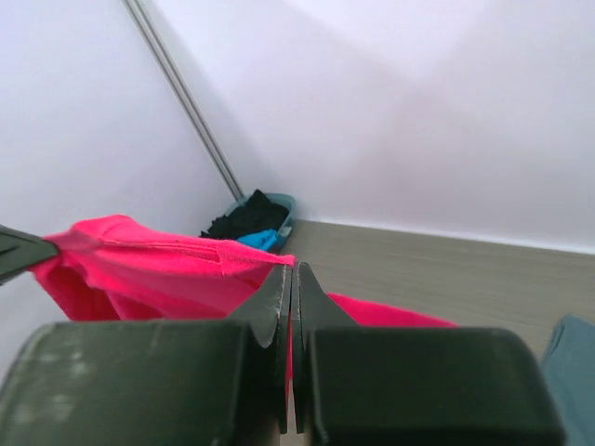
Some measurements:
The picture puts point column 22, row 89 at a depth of 28.4 in.
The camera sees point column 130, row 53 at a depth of 35.0 in.
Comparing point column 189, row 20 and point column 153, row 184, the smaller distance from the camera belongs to point column 189, row 20.
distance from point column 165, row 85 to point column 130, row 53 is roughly 4.5 in
